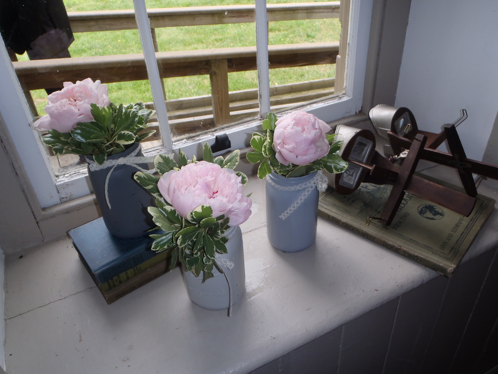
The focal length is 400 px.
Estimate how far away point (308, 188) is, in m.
0.597
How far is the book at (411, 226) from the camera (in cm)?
72.9
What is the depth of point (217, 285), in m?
0.520
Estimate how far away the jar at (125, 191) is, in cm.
61.0
